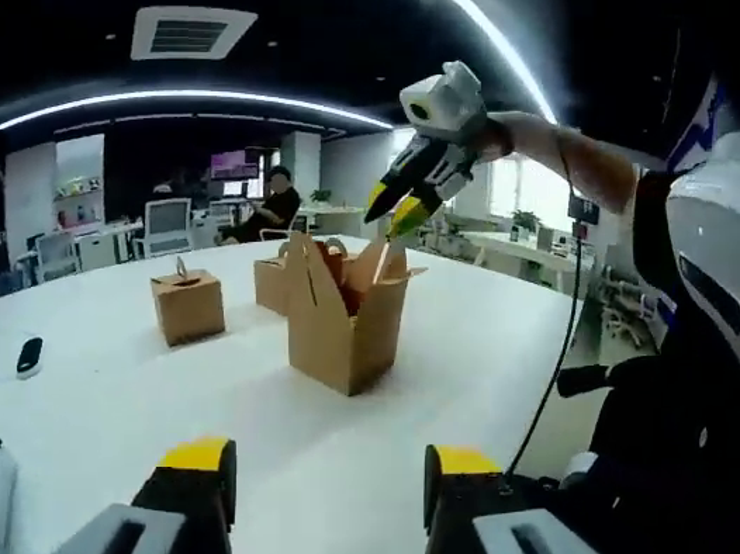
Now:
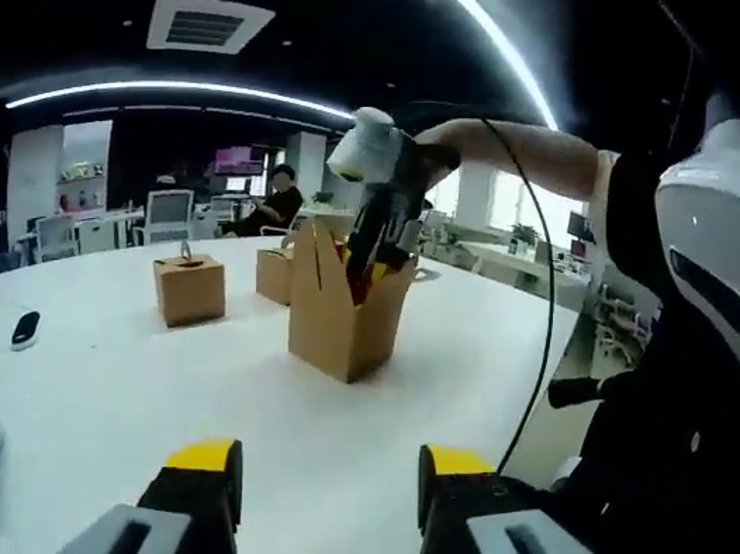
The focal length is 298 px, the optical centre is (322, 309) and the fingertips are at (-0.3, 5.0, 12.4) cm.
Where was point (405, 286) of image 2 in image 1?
[403, 293]
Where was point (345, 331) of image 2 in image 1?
[344, 343]
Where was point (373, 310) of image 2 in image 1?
[370, 320]
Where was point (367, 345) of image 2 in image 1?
[368, 354]
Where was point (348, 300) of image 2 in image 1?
[342, 311]
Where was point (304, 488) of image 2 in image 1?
[308, 504]
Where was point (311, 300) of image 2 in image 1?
[307, 313]
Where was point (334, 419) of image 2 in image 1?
[337, 434]
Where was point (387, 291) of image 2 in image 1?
[384, 301]
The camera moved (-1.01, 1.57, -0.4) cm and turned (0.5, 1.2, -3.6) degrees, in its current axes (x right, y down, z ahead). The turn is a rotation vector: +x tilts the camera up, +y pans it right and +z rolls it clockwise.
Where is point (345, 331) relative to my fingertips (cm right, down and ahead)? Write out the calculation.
Match in image 1: (344, 343)
Lens distortion: small
With the camera's turn undone = (344, 343) rotated by (-0.5, -1.2, 3.6) degrees = (335, 347)
Shift in y = 347 - 331 = 16 px
Pixels from centre = 347 - 309 = 38 px
Depth = (focal length · move down - pixels from centre · move ahead) / shift = (298 · 1.57 - 38 · (-0.4)) / 16 = (467.86 - (-15.2)) / 16 = 483.06 / 16 = 30.2 cm
Right of the camera = (x - centre x) · depth / focal length = (345 - 322) · 30.2 / 298 = 2.3 cm
Down from the camera = (y - centre y) · depth / focal length = (331 - 309) · 30.2 / 298 = 2.2 cm
From the fingertips = (right, down, depth) - fingertips = (2.3, 2.2, 30.2) - (-0.3, 5.0, 12.4) = (2.6, -2.8, 17.8) cm
Would closing now pinch that exact spot? no
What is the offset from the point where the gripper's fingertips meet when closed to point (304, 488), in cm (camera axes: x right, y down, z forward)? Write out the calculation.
Match in image 1: (308, 504)
Lens distortion: too large to triangulate
Estimated depth ≈ 18.5 cm
Right of the camera ≈ -1.3 cm
Down from the camera ≈ 12.8 cm
From the fingertips = (right, down, depth) - fingertips = (-1.3, 12.8, 18.5) - (-0.3, 5.0, 12.4) = (-1.0, 7.8, 6.1) cm
Would closing now pinch that exact spot? no
